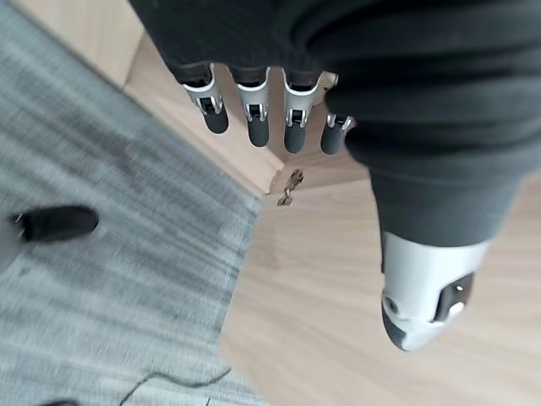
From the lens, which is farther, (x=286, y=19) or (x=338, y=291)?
(x=338, y=291)

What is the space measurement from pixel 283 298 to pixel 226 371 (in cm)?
32.2

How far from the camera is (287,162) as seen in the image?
2.225ft

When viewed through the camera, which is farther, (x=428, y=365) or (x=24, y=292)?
(x=24, y=292)

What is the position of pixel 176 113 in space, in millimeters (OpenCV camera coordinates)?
(-209, -212, 549)

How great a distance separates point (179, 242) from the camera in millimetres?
609

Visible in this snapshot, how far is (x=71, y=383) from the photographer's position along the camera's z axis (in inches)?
19.06

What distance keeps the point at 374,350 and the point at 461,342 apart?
10.3 centimetres

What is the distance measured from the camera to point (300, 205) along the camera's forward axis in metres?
0.574

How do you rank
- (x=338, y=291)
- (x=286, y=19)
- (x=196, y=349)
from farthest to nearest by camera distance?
(x=196, y=349)
(x=338, y=291)
(x=286, y=19)

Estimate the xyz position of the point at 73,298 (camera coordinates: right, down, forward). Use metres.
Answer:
(-0.378, 0.154, 0.491)

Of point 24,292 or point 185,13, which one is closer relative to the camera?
point 185,13

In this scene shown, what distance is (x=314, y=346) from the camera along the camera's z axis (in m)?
0.419

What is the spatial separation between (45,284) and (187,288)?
10.10 inches

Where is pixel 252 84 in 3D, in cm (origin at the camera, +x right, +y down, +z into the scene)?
(-1.4, -7.5, 15.1)

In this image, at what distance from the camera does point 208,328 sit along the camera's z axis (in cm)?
64.6

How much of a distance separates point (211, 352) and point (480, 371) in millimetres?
563

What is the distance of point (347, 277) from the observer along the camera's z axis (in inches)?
16.51

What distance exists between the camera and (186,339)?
0.614m

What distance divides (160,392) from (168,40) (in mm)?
705

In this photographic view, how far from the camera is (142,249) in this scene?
0.563m

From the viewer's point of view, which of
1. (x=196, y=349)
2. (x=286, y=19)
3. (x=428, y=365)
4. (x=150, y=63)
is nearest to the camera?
(x=286, y=19)

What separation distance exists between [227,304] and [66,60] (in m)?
0.612
